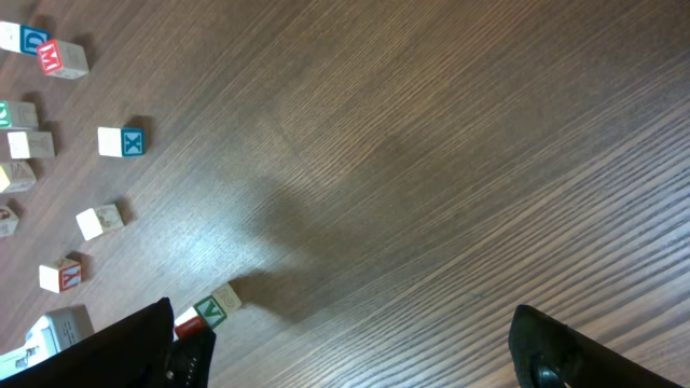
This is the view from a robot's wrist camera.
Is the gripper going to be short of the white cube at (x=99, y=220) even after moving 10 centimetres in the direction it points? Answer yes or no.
yes
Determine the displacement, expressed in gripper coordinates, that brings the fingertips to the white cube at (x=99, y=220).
left: 27.3 centimetres; down: 11.8 centimetres; forward: 26.7 centimetres
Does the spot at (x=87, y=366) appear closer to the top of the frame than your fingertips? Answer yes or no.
no
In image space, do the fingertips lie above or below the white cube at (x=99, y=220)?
below
